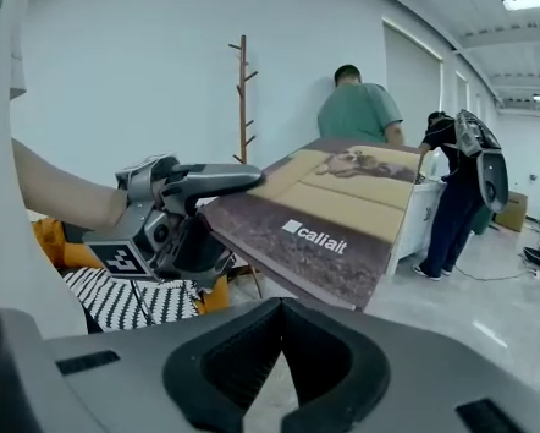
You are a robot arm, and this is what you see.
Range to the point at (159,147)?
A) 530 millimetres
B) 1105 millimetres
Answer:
B)
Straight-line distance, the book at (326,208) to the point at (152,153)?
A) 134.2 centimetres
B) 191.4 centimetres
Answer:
A)
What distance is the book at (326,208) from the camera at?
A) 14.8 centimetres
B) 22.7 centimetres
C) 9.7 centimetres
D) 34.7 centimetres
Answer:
A)
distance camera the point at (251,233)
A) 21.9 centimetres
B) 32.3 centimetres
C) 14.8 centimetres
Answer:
C)
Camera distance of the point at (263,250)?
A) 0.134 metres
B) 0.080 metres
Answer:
A)
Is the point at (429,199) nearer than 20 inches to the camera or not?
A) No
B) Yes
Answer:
A)
